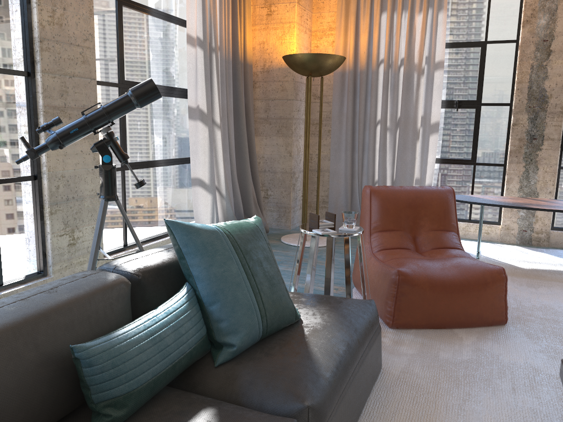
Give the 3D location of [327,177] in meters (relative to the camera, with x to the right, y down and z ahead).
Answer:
(0.55, -0.40, 5.83)

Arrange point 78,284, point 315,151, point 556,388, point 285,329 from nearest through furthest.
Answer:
point 78,284, point 285,329, point 556,388, point 315,151

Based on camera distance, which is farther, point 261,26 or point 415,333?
point 261,26

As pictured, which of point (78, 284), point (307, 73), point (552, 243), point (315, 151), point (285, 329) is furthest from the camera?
point (315, 151)

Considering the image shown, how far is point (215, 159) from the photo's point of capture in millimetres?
4528

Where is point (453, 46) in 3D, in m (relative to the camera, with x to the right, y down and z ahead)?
(1.81, -1.74, 5.14)

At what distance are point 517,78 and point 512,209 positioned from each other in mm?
1326

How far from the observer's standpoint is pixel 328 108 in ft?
18.7

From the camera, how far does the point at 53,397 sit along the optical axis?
124 centimetres

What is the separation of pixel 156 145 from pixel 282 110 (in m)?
1.73

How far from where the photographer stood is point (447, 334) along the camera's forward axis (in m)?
2.78

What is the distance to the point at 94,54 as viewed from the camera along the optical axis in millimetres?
3303

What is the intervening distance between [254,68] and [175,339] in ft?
14.5

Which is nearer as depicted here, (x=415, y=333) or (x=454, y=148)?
(x=415, y=333)

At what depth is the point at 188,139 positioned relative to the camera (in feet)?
15.0

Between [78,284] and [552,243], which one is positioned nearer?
[78,284]

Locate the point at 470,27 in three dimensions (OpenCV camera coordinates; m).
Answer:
(1.96, -1.91, 5.06)

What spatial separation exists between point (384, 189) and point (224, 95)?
194cm

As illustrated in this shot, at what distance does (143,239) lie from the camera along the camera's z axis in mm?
4076

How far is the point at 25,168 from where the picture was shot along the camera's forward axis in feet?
9.73

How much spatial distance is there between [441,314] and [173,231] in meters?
1.82

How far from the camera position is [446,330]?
2.84 metres

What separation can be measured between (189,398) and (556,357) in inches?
80.2
